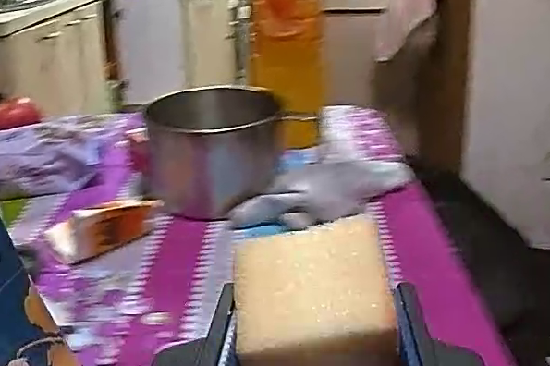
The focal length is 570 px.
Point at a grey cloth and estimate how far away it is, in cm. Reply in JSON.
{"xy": [327, 189], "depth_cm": 49.4}
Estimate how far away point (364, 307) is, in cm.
10.0
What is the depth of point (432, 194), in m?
1.564
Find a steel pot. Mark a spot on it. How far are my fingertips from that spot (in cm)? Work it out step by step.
Where the fingertips would meet: pixel (324, 313), depth ≈ 12.9 cm
Steel pot: pixel (214, 140), depth ≈ 48.1 cm
Forward = object depth - fingertip depth = 48.1 - 12.9 = 35.2 cm
Right of the fingertips ≈ -9.1 cm
Down from the fingertips ≈ -5.1 cm
Total distance = √(forward² + right² + down²) = √(35.2² + (-9.1)² + (-5.1)²) = 36.7 cm
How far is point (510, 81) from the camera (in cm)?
154.3
